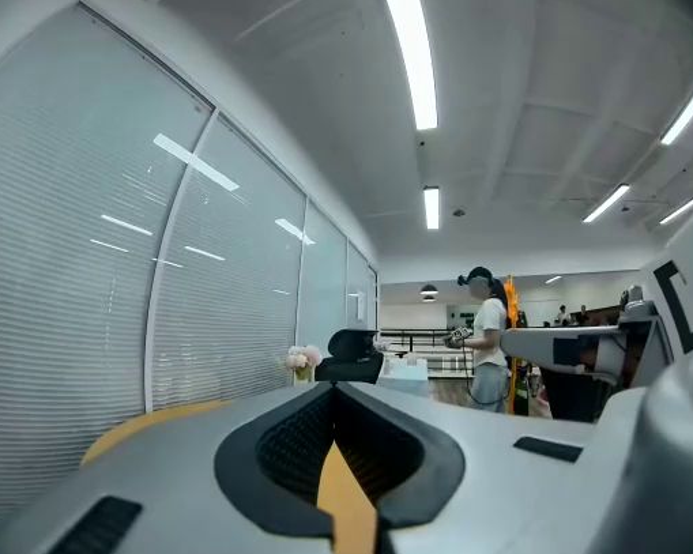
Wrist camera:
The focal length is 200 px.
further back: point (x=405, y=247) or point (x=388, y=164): Point (x=405, y=247)
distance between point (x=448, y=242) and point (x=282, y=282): 4.26 metres
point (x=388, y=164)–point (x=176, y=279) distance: 3.20 metres
